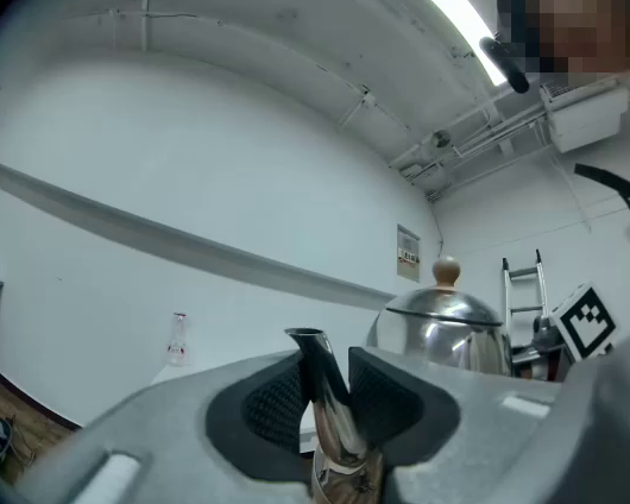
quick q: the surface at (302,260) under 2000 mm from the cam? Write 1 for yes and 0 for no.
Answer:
1
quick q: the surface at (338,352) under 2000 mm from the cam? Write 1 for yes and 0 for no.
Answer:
1
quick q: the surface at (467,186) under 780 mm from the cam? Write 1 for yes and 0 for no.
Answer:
0
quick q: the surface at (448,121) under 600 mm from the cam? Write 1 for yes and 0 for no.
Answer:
0
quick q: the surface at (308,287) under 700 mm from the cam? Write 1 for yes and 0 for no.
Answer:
0
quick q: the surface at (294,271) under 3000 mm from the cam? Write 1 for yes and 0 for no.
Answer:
1
